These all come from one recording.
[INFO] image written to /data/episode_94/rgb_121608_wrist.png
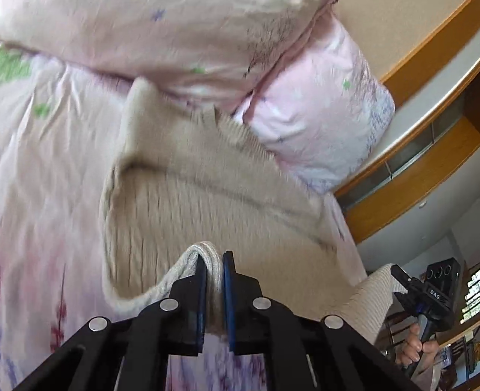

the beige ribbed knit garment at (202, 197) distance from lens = 280 millimetres
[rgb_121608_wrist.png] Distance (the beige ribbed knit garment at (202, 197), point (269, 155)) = 269 millimetres
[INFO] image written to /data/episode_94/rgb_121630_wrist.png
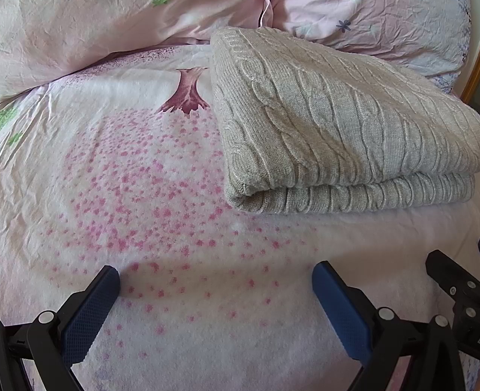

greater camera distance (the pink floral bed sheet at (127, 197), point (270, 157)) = The pink floral bed sheet at (127, 197)
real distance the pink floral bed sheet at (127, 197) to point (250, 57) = 117 millimetres
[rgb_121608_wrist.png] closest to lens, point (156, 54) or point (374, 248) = Point (156, 54)
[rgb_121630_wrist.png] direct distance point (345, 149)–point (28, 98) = 400 millimetres
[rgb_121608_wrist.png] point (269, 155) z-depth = 509 millimetres
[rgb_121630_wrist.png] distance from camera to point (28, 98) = 214 millimetres
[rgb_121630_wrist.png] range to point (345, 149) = 123 millimetres
